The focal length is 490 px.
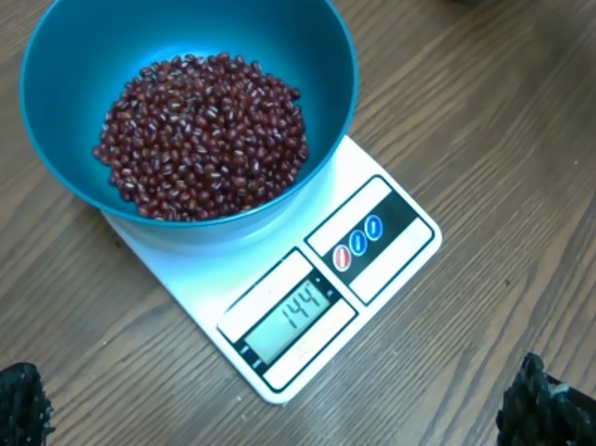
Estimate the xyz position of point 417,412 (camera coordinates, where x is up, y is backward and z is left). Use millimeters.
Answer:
(-113, -290, -71)

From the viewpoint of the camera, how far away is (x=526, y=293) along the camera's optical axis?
32.0 centimetres

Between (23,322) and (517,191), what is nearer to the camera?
(23,322)

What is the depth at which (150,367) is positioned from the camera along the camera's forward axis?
28.8cm

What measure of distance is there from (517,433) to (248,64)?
0.872 ft

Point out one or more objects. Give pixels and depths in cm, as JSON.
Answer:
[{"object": "blue bowl", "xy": [75, 41], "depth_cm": 26.2}, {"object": "white scale", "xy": [395, 255], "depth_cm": 30.6}]

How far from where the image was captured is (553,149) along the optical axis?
0.358m

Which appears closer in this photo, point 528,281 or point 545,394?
point 545,394

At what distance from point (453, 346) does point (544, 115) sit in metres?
0.192

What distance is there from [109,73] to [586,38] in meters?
0.368

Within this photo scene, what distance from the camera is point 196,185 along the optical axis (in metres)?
0.269

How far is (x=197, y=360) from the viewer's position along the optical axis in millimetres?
291

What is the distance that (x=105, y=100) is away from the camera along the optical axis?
0.289 m

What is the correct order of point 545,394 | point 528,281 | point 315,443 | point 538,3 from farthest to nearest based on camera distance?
point 538,3, point 528,281, point 315,443, point 545,394

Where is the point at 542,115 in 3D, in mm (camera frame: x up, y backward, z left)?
(81, -368, -184)

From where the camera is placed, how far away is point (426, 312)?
311mm

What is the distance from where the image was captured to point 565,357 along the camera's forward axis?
308 mm

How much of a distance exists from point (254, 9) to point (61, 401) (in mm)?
261
